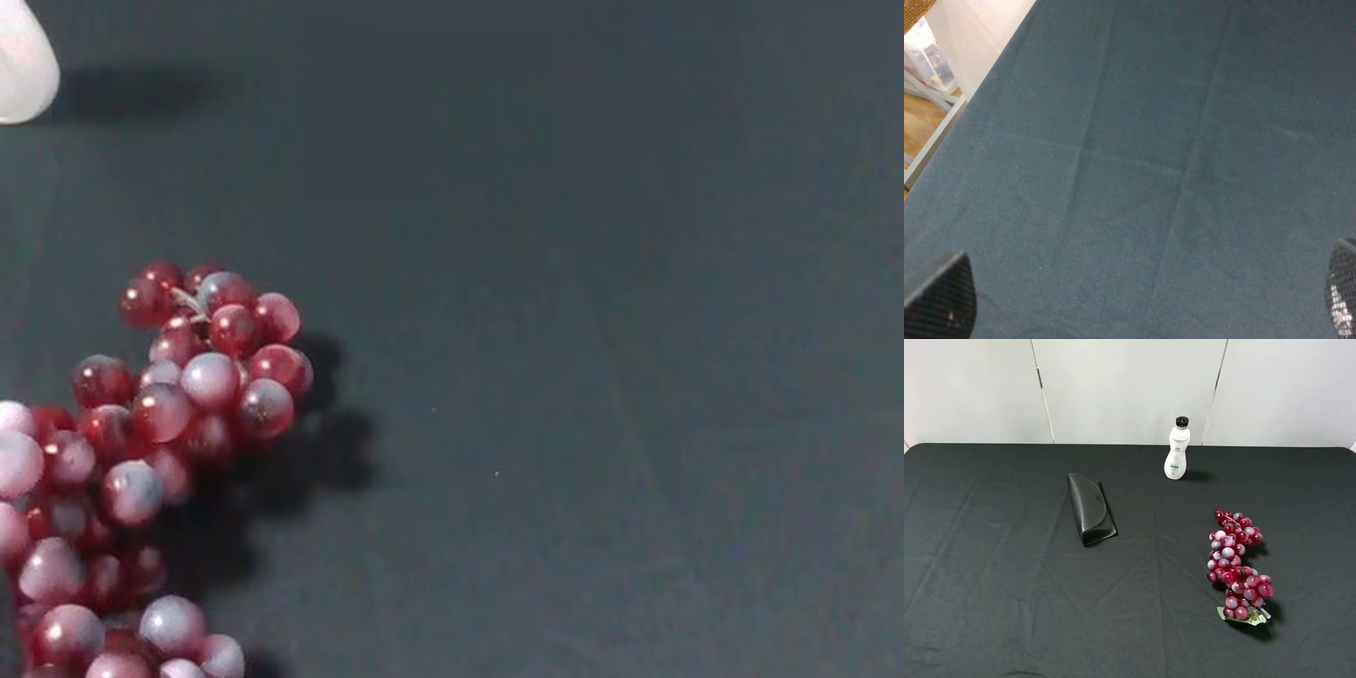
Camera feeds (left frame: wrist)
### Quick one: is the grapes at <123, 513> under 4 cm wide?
yep

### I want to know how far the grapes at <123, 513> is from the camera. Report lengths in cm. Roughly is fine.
around 38 cm

